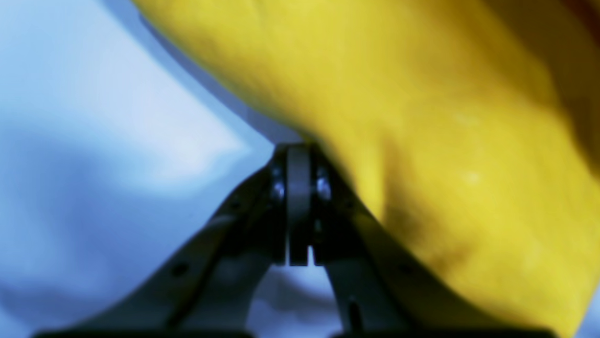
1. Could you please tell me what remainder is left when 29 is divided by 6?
A remainder of 5
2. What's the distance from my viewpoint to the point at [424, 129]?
Roughly 10.5 cm.
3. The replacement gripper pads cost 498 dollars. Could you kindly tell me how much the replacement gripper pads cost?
They cost 498 dollars.
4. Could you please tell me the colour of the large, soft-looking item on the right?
It is yellow.
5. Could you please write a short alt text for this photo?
A blurry close-up of a dark gripper touching or nearing a soft-looking object above a pale surface.
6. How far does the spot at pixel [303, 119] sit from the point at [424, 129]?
~4.5 cm
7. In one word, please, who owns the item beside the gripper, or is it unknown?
Unknown
